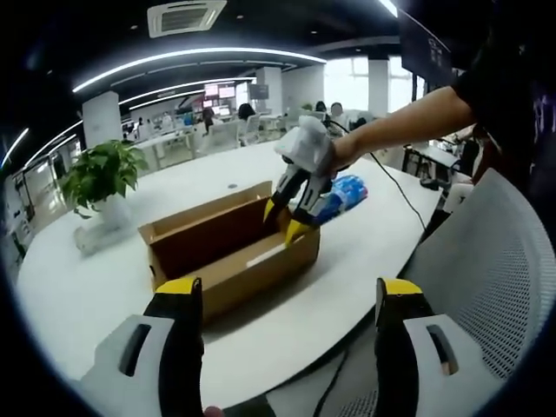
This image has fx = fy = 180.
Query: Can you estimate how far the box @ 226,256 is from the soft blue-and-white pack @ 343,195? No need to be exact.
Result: It comes to 34 cm.
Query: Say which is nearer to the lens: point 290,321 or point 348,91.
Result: Point 290,321 sits closer.
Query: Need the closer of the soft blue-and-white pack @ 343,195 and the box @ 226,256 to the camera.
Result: It's the box.
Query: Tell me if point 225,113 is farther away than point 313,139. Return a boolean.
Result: true
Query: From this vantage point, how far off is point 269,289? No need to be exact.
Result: Somewhere near 29 cm.
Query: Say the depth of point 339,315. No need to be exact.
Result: It's about 25 cm away.
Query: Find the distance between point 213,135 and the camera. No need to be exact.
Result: The depth is 190 cm.
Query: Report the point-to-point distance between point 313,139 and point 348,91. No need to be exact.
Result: I'd say 569 cm.
